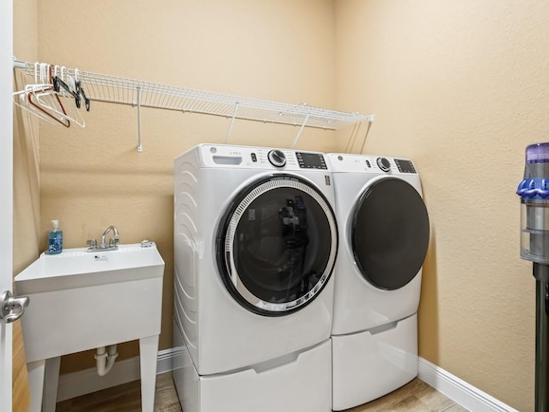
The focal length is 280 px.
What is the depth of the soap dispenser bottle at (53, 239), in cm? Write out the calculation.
Edges: (57, 219), (54, 254)
Real size ~ 18.4 cm
Size in pixels = sqrt((57 - 54)**2 + (254 - 219)**2) = 35 px
Depth = focal length * real size / size in pixels = 280 * 18.4 / 35 = 147.2 cm
